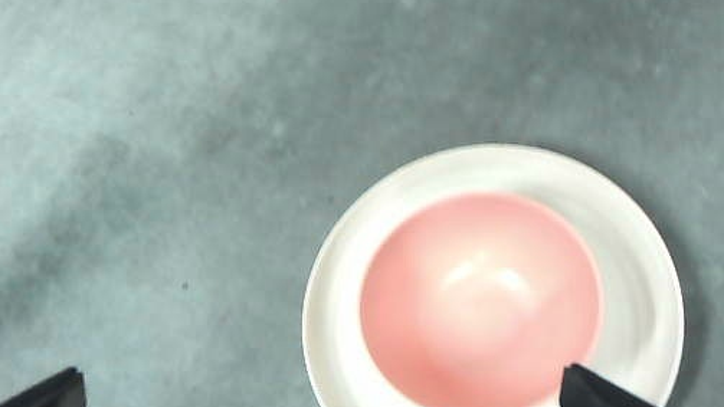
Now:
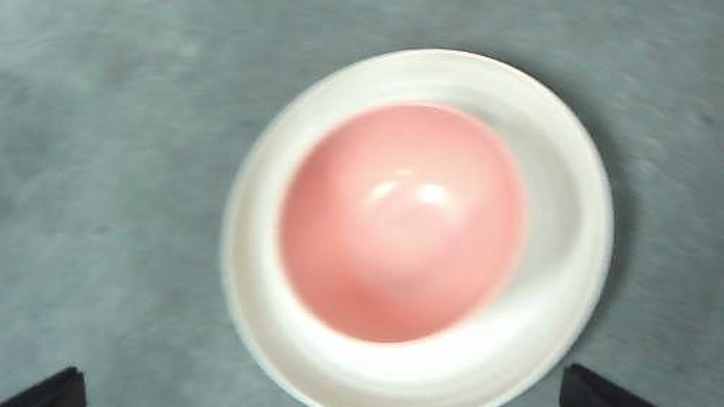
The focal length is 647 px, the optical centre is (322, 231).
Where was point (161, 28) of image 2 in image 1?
[254, 106]
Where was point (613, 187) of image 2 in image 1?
[684, 289]
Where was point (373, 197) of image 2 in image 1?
[451, 278]
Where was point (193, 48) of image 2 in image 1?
[281, 127]
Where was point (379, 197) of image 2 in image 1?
[452, 278]
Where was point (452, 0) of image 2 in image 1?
[530, 102]
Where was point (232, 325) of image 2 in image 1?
[302, 388]
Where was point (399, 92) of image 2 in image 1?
[477, 182]
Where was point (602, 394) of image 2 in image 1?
on the gripper
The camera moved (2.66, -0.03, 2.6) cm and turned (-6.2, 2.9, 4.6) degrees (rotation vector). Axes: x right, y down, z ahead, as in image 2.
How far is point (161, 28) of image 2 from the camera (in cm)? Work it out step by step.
Match in image 1: (254, 106)
Lens distortion: small
With the camera's turn undone = (254, 106) rotated by (6.2, -2.9, -4.6) degrees = (205, 38)
Shift in x = 205 − 161 = 44 px
Pixels from centre = 205 − 322 = -117 px
Depth = (focal length × move right − pixels from centre × move ahead) ÷ shift = (647 × 2.66 − (-117) × 2.6) ÷ 44 = (1721.02 − (-304.2)) ÷ 44 = 2025.22 ÷ 44 = 46.0 cm
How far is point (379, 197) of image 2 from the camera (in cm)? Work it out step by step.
Match in image 1: (452, 278)
Lens distortion: small
With the camera's turn undone = (452, 278) rotated by (6.2, -2.9, -4.6) degrees = (419, 199)
Shift in x = 419 − 379 = 40 px
Pixels from centre = 419 − 322 = 97 px
Depth = (focal length × move right − pixels from centre × move ahead) ÷ shift = (647 × 2.66 − 97 × 2.6) ÷ 40 = (1721.02 − 252.2) ÷ 40 = 1468.82 ÷ 40 = 36.7 cm
